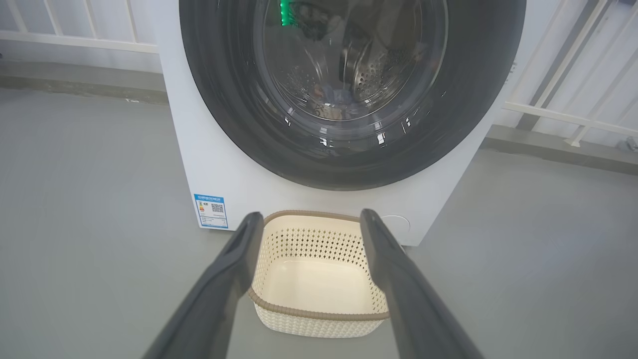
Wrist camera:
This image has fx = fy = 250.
[request] Distance of point 334,279 from the lens?
[reply] 555 millimeters.
[request] Tell me the distance between point 346,291 and point 334,279.
[reply] 38 millimeters.
[request] Camera distance of point 126,134?
[reply] 826 millimeters.
[request] Distance of point 284,169 from the lens?
[reply] 444 millimeters.
[request] Is point 45,157 more in the foreground than point 346,291?
[reply] No.
